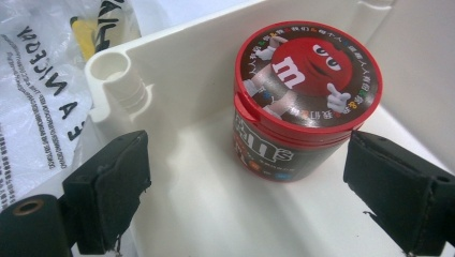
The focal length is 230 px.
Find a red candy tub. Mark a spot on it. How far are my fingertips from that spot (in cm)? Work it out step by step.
Where the fingertips would meet: pixel (245, 141), depth ~ 11.2 cm
Red candy tub: pixel (306, 101), depth ~ 9.3 cm
Ahead = object depth - fingertip depth = 9.3 - 11.2 = -1.9 cm
Right of the fingertips ~ 2.3 cm
Down from the fingertips ~ -1.7 cm
Straight-line distance = sqrt(ahead**2 + right**2 + down**2) = sqrt((-1.9)**2 + 2.3**2 + (-1.7)**2) = 3.4 cm
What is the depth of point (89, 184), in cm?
5.9
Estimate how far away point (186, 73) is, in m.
0.128
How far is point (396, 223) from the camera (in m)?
0.069
